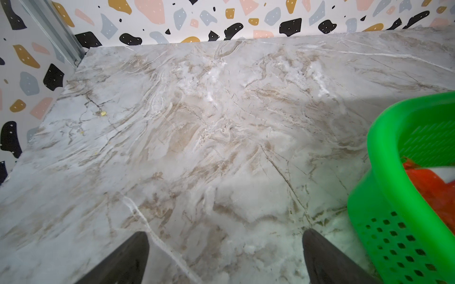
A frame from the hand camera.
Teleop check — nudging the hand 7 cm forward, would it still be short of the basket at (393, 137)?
No.
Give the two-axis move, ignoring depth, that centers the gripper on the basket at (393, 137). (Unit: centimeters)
right: 11.5, then up: 4.5
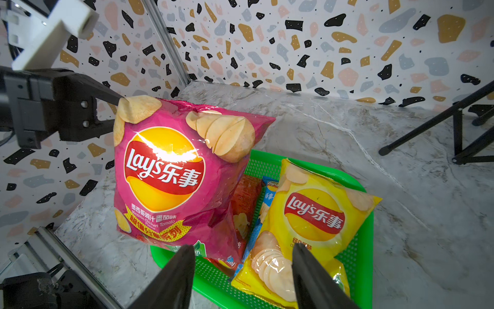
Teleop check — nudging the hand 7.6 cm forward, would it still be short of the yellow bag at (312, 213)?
Yes.
